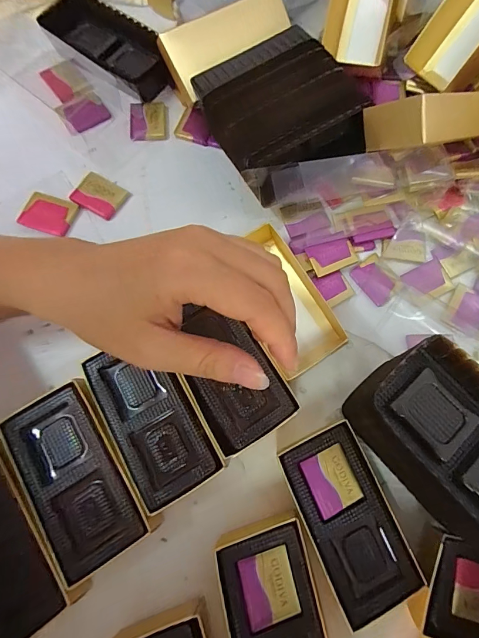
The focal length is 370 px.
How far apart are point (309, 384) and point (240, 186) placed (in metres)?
0.194

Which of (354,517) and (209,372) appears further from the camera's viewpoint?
(354,517)

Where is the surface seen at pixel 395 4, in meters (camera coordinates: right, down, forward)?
(0.144, -0.288, 0.304)

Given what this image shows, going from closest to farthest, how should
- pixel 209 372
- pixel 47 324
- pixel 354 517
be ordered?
pixel 209 372
pixel 354 517
pixel 47 324

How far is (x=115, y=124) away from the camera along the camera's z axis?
0.379 metres

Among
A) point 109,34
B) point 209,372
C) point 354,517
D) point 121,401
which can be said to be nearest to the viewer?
point 209,372

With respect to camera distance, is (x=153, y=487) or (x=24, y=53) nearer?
(x=153, y=487)

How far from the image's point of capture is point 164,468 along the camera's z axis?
26.9cm

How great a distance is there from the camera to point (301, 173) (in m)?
0.319

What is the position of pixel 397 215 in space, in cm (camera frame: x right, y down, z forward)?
(14.7, -9.5, 31.3)

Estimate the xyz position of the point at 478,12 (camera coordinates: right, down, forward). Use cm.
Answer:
(22.0, -28.3, 29.1)

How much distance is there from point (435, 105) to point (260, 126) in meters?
0.132

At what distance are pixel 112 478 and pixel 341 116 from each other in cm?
30.4

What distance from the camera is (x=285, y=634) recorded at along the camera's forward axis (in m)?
0.235

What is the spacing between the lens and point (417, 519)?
0.265 metres

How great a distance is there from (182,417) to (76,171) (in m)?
0.250

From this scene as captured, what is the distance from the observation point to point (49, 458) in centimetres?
28.1

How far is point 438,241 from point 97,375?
298mm

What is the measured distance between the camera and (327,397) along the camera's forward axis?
0.297 m

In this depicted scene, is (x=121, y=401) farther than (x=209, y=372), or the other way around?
(x=121, y=401)

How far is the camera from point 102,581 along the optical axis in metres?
0.283

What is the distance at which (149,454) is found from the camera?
0.273 metres

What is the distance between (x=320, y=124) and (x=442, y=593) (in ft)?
1.092
